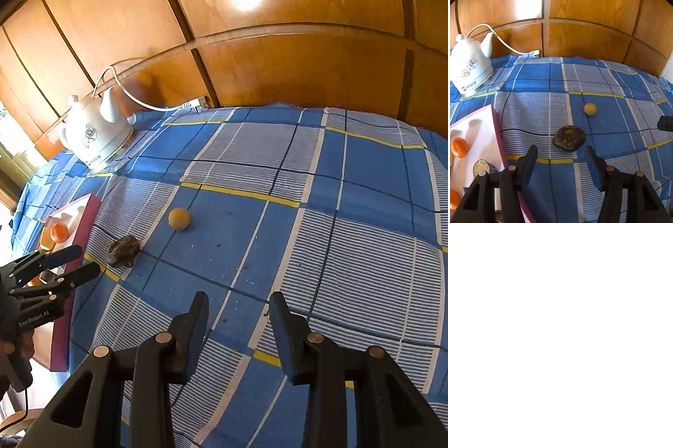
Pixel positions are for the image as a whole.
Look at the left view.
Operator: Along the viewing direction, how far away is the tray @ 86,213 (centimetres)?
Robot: It's roughly 29.8 centimetres from the lens.
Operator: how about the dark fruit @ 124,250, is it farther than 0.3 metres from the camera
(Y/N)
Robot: N.
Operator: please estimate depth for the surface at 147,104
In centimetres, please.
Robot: Looks like 48.2 centimetres.
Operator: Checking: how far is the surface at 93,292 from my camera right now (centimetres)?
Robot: About 23.4 centimetres from the camera.
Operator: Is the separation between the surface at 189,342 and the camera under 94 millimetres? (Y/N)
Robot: Y.
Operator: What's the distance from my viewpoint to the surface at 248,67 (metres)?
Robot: The depth is 0.316 metres.
